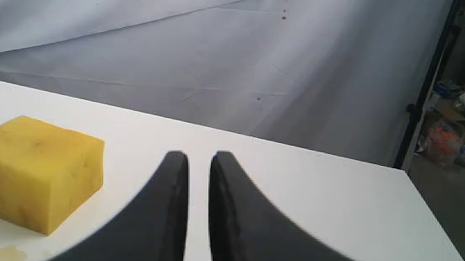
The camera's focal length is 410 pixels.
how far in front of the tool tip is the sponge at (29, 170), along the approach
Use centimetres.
25.0 cm.

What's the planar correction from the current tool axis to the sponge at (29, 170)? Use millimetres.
Move 157 mm left and 142 mm down.

